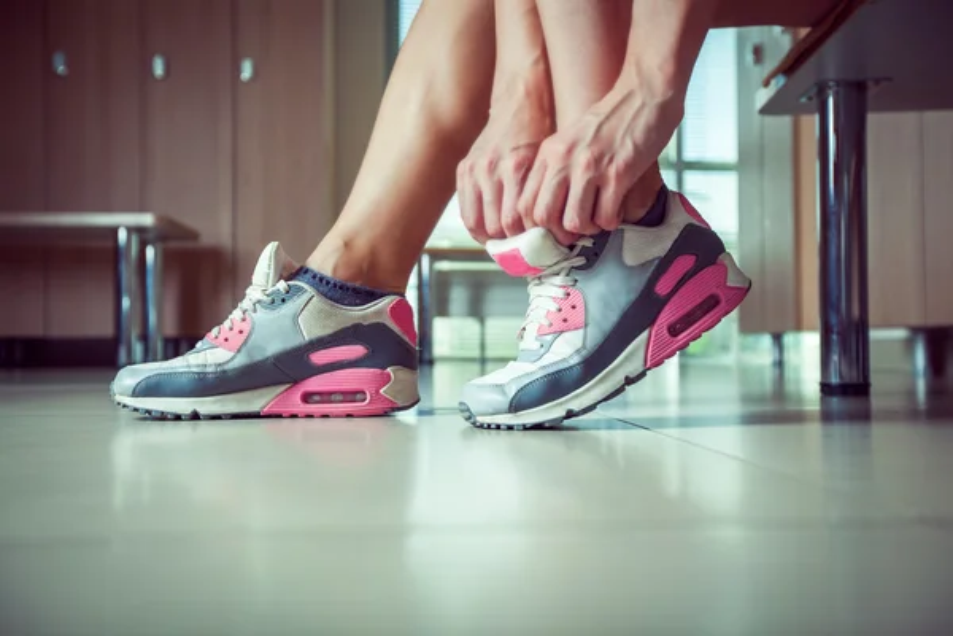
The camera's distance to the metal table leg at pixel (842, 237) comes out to five feet.
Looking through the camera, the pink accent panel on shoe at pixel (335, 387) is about four feet away.
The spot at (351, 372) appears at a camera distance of four feet.
